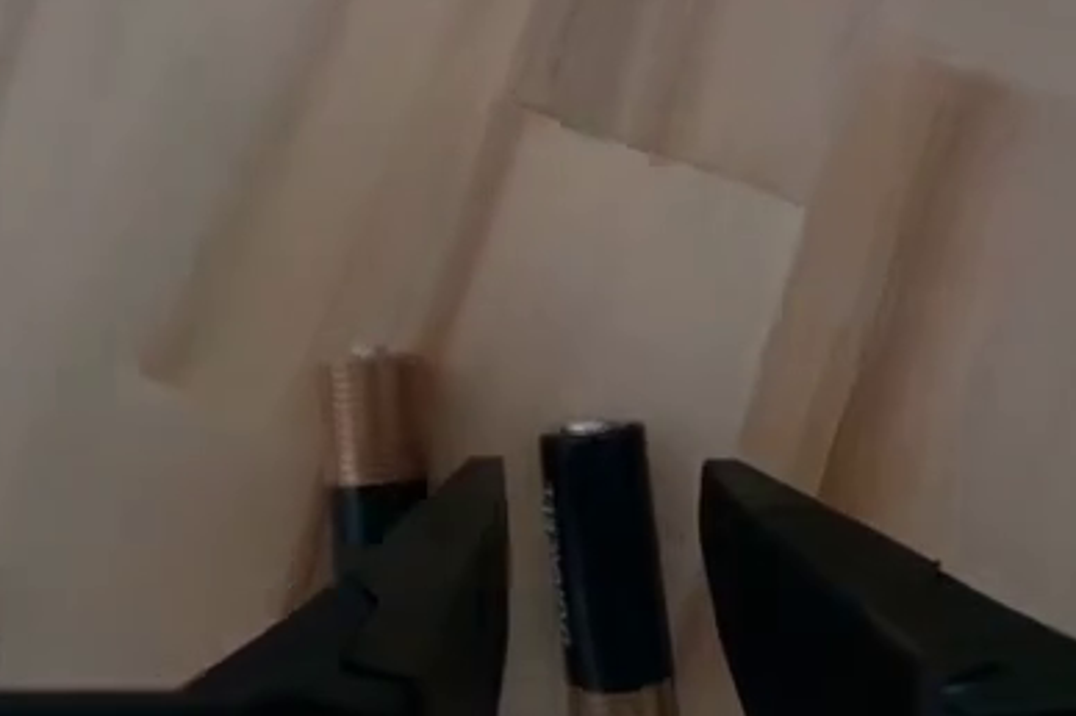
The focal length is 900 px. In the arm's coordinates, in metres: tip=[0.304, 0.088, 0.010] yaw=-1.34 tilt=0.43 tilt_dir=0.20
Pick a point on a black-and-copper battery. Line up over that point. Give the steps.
Black-and-copper battery: pixel (605, 611)
Going straight down, the gripper lands at: (601, 494)
Offset right in the picture ≈ 0.001 m
Offset up in the picture ≈ -0.015 m
Picture right, in the arm's axes = (cos(yaw), sin(yaw)) = (cos(-1.34), sin(-1.34)) = (0.229, -0.973)
Picture up, in the arm's axes = (-sin(yaw), cos(yaw)) = (0.973, 0.229)
Move = offset right × picture right + offset up × picture up = 0.001 × (0.229, -0.973) + (-0.015) × (0.973, 0.229) = (-0.014, -0.004) m
New position = tip + move = (0.304, 0.088) + (-0.014, -0.004) = (0.290, 0.084) m
Length of the move = √((-0.014)² + (-0.004)²) = 0.015 m
Lined up before moving (within 0.02 m)? 0.015 < 0.02, so yes
